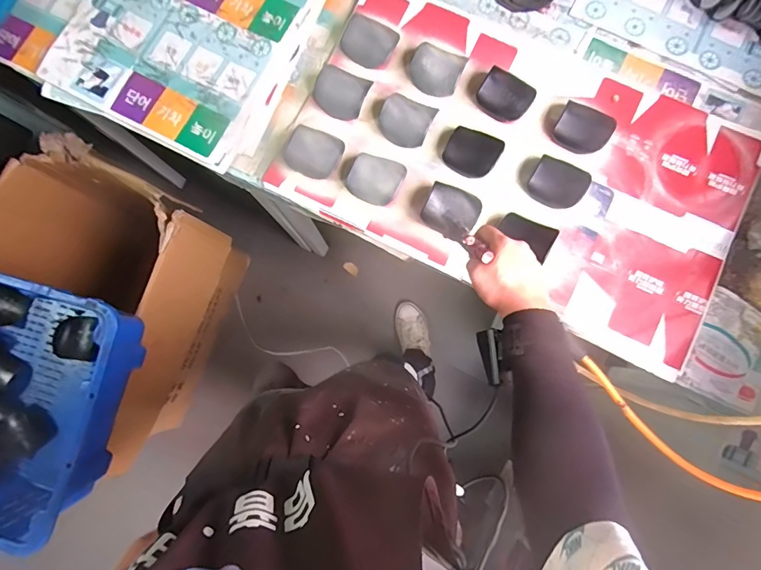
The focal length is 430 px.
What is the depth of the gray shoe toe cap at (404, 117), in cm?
76.2
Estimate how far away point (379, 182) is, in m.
0.721
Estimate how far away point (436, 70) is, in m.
0.755
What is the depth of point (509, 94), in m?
0.747
